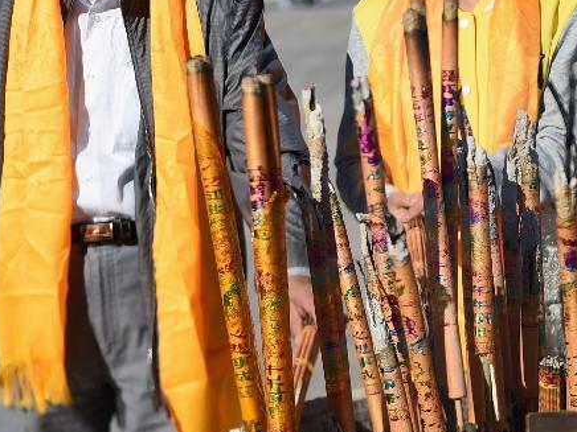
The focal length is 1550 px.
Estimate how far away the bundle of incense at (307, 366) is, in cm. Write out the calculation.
Opposite edges: (317, 327), (295, 414)
Actual size ~ 12.7 cm
Size in the image = sqrt((317 - 295)**2 + (414 - 327)**2) = 90 px
Distance from the camera = focal length * actual size / size in the image = 1550 * 12.7 / 90 = 218.7 cm
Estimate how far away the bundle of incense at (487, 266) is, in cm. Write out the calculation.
Opposite edges: (478, 147), (488, 410)
Actual size ~ 34.8 cm
Size in the image = sqrt((488 - 478)**2 + (410 - 147)**2) = 263 px
Distance from the camera = focal length * actual size / size in the image = 1550 * 34.8 / 263 = 205.1 cm
